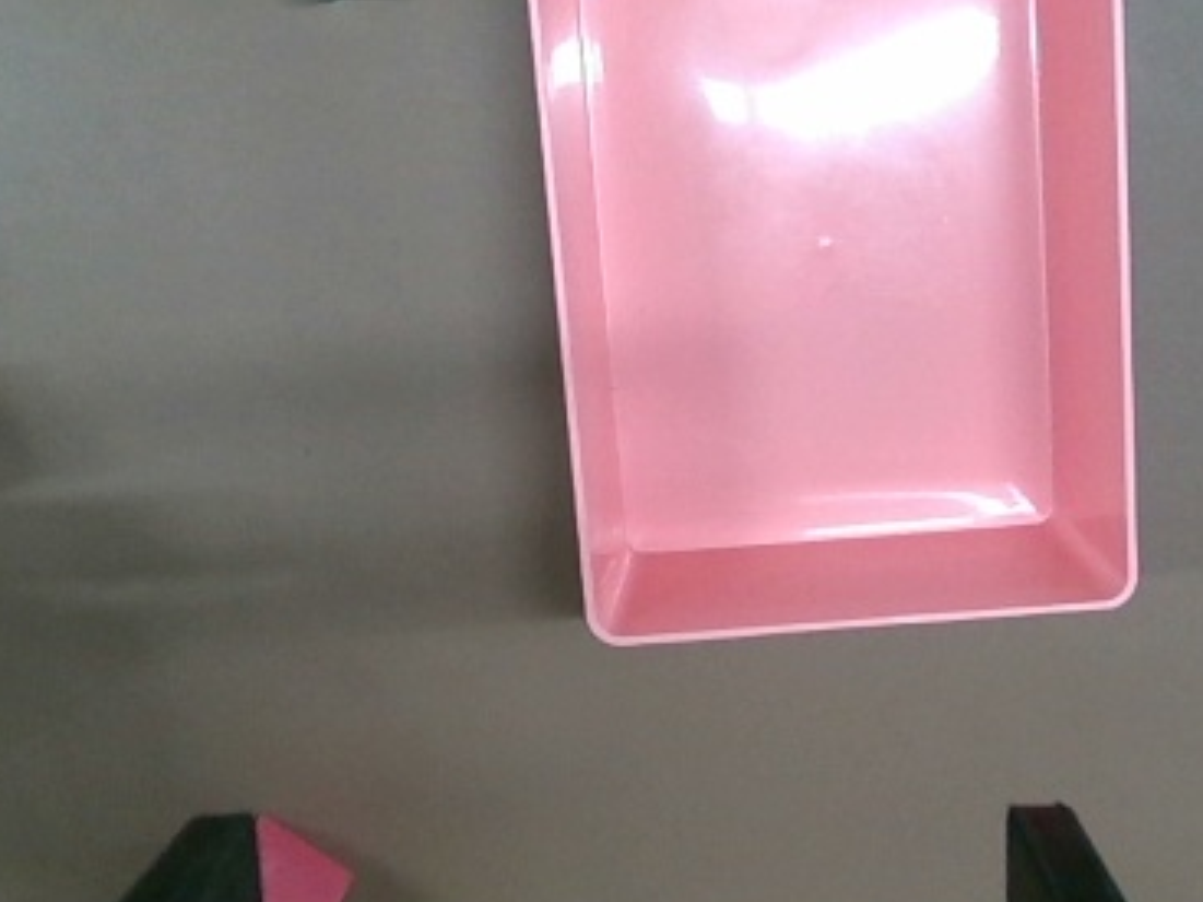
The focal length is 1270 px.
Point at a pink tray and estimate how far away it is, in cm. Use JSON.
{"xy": [830, 83], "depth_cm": 61.2}
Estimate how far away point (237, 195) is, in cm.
62.1
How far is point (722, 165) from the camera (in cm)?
61.9
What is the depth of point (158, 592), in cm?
65.5
